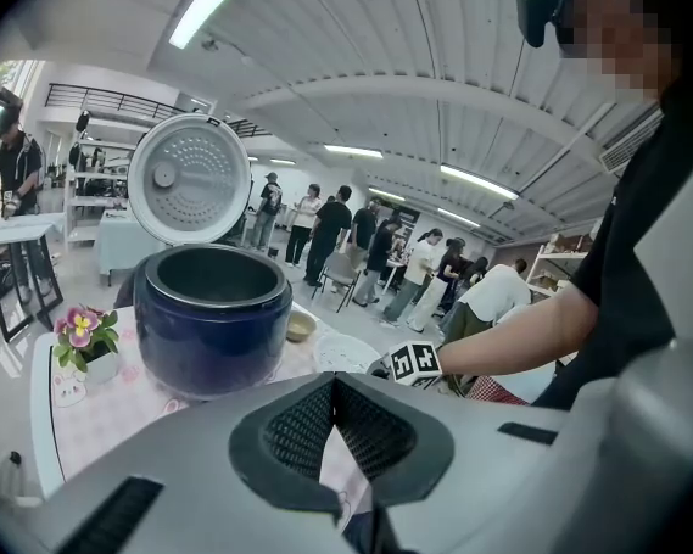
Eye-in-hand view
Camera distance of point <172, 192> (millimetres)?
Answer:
That's 247 mm.
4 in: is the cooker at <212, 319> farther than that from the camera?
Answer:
Yep
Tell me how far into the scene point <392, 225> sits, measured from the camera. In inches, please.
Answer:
Estimated at 110.6 in.
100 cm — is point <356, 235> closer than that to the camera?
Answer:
Nope
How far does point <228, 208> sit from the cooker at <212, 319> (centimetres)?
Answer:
It's about 32.3 cm.
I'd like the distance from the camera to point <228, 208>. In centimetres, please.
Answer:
I'd say 38.2 cm.
